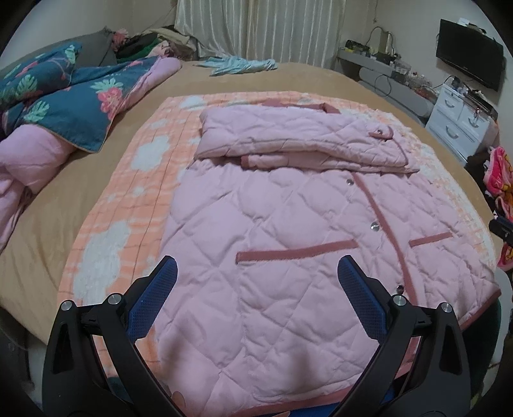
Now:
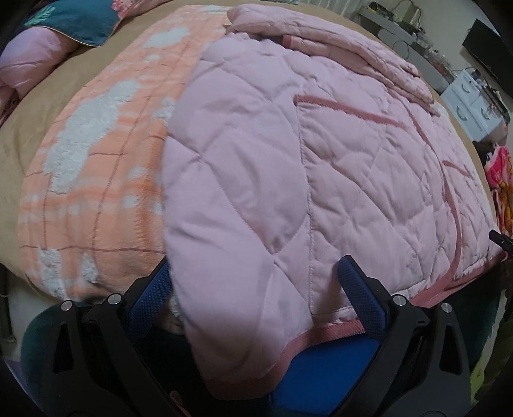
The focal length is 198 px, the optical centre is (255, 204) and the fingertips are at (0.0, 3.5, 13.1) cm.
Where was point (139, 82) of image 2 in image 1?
[129, 226]
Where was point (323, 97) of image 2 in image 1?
[261, 247]
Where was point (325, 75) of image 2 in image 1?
[274, 205]
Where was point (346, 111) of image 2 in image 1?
[281, 257]
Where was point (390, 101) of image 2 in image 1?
[350, 199]
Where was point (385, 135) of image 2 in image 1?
[319, 269]
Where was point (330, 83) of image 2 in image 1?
[274, 220]
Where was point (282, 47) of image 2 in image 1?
[241, 170]
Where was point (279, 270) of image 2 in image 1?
[225, 376]
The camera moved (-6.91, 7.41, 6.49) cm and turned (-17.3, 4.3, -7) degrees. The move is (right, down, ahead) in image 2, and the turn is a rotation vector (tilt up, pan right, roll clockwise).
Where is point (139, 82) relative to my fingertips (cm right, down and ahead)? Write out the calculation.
Same point in image 1: (129, 226)
Lens distortion: too large to triangulate
Estimated depth: about 16.4 cm
Right of the camera: about -13.3 cm
Down from the camera: about -13.9 cm
From the fingertips = (right, down, depth) - fingertips = (-13.3, -13.9, 16.4) - (0.0, 3.5, 13.1) = (-13.3, -17.4, 3.3) cm
If I closed now, would that point be between the fingertips? no
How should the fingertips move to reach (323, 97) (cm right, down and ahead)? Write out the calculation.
Same point in image 1: (261, 247)
Lens distortion: too large to triangulate
Estimated depth: about 14.8 cm
Right of the camera: about 5.9 cm
Down from the camera: about -9.4 cm
From the fingertips = (right, down, depth) - fingertips = (5.9, -9.4, 14.8) - (0.0, 3.5, 13.1) = (5.9, -12.9, 1.7) cm
If I closed now, would that point be between the fingertips? no
